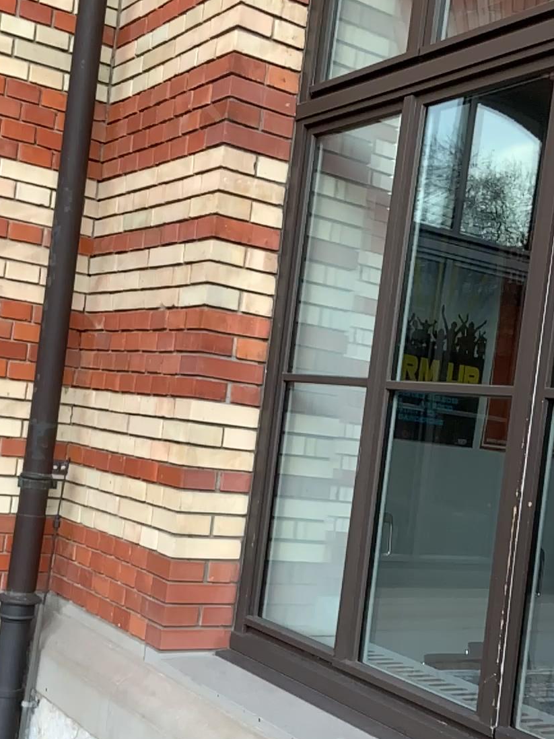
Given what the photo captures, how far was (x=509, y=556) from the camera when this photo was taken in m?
2.39

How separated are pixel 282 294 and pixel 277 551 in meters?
0.84

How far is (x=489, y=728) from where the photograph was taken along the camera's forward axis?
240cm

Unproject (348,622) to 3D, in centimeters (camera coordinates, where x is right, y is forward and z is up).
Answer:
(19, 289, -69)

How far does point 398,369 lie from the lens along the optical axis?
284cm

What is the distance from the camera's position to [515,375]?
2.47 meters

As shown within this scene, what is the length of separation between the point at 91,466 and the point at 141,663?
2.55ft

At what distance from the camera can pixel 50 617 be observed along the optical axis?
12.4ft

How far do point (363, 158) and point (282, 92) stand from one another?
1.26 feet

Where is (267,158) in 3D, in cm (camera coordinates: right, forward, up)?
(-3, 336, 65)

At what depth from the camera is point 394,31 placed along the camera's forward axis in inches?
144

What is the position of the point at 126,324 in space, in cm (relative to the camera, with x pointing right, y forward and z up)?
(-52, 372, 15)

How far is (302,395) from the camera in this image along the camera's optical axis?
3.54 m

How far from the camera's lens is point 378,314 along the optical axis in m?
2.93

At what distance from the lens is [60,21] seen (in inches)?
157
